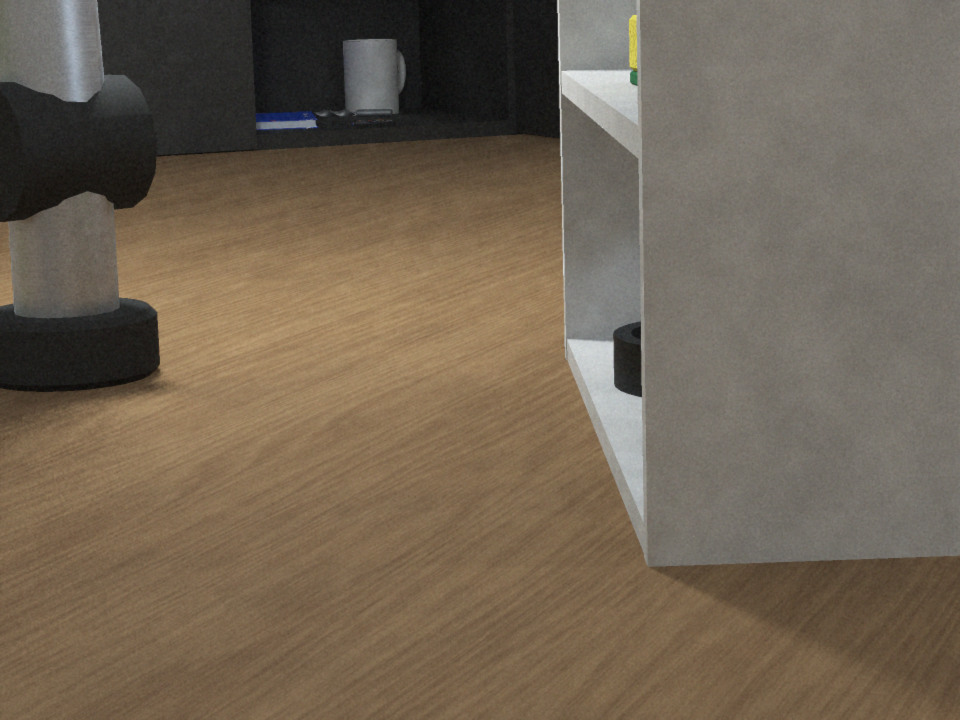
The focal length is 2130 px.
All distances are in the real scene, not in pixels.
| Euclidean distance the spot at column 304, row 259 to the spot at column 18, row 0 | 0.495 meters |
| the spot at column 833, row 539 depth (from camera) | 0.736 meters |
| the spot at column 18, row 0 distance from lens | 1.056 meters |
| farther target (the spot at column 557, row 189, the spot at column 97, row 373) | the spot at column 557, row 189 |
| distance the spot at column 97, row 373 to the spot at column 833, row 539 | 0.464 meters |
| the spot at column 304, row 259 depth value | 1.529 meters |
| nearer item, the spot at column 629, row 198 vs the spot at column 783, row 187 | the spot at column 783, row 187 |
